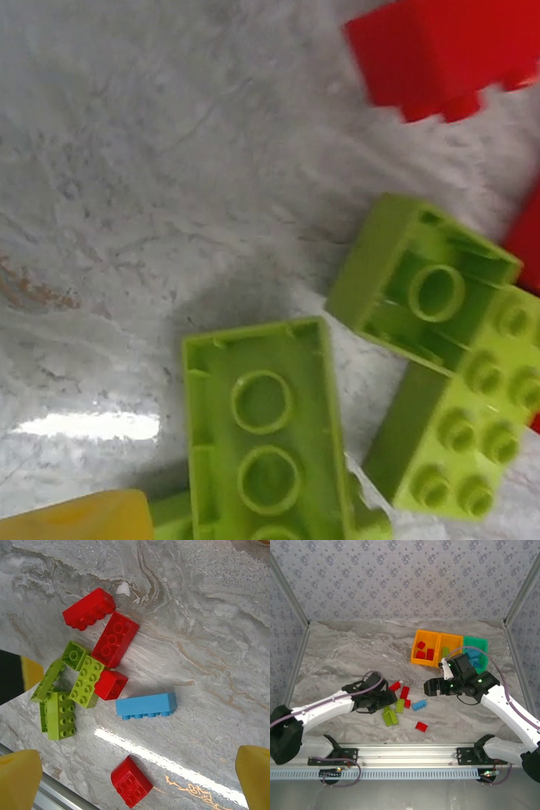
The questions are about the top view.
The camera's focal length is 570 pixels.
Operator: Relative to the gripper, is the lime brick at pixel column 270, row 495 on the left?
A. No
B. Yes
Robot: B
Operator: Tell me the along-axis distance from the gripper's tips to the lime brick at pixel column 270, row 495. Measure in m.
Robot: 0.020 m.
